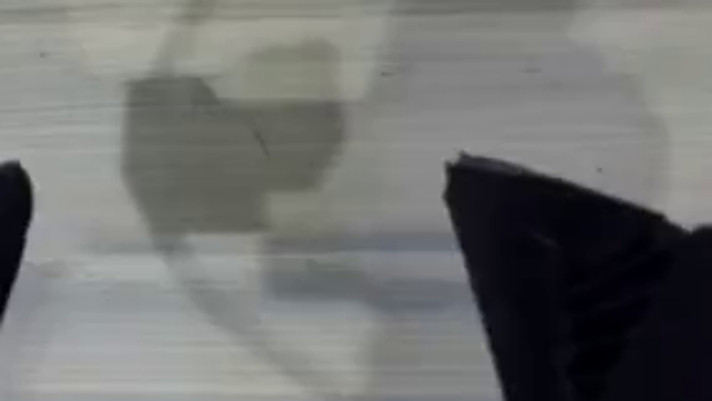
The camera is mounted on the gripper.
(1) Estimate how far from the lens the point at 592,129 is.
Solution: 35 centimetres.
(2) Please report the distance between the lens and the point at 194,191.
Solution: 34 centimetres.
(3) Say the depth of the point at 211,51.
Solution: 33 centimetres.
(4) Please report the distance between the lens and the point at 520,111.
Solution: 34 centimetres.
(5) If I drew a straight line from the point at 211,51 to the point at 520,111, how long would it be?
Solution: 11 centimetres.
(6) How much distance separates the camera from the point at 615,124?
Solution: 35 centimetres.
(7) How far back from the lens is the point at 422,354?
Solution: 36 centimetres.
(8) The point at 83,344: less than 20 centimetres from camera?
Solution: No.
